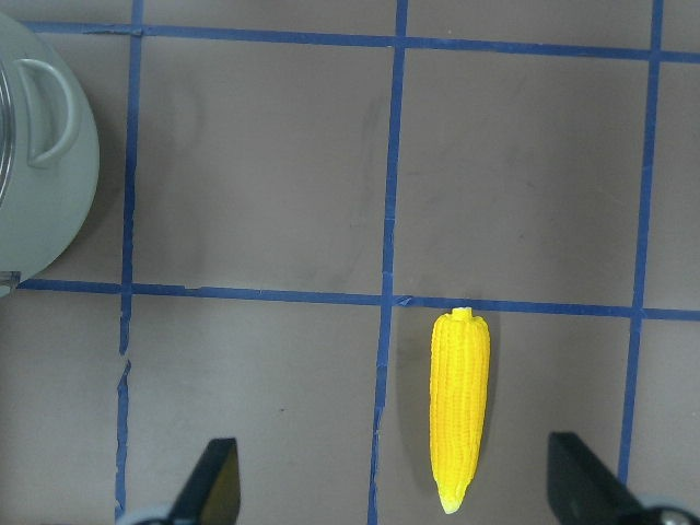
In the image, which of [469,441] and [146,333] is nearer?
[469,441]

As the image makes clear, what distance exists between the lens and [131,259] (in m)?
0.470

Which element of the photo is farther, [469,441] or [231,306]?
[231,306]

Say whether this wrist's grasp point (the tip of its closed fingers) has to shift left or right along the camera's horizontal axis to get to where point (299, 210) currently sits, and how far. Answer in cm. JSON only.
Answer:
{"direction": "left", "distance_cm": 6.0}

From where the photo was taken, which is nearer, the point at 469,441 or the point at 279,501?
the point at 469,441

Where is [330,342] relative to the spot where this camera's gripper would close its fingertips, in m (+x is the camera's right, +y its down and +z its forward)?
(-0.031, 0.016, 0.313)

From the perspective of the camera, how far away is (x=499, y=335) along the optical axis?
472mm

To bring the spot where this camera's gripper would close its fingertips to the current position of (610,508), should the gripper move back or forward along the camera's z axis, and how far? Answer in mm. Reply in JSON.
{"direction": "back", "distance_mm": 50}

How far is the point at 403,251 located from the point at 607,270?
0.190 metres

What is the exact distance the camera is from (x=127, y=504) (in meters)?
0.483

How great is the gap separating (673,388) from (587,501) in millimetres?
435

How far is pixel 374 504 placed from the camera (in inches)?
18.99

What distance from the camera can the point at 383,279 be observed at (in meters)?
0.470

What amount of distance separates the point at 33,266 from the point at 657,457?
583 millimetres

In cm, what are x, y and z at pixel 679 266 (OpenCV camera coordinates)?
(30.3, 0.2, 46.7)

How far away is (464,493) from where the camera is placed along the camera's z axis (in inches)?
17.91

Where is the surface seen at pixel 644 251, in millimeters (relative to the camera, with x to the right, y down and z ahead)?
(270, -12, 467)

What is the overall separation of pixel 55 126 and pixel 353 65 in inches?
9.78

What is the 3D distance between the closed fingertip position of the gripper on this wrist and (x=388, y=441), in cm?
33.7

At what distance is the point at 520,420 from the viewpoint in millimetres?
477

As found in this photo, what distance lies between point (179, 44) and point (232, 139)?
3.83 inches

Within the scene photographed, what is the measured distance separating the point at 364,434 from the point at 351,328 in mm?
102

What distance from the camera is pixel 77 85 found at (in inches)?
16.48

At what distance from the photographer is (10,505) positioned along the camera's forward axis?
1.585 ft

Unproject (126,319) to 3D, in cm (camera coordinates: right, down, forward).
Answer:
(-21.0, 5.2, 47.3)
